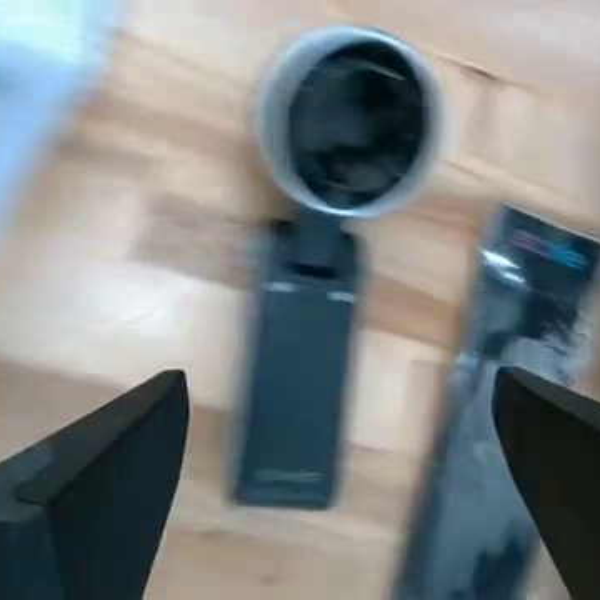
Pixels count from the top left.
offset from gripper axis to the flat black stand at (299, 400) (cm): left by 1.0, down by 4.6
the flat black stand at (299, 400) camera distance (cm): 19.5
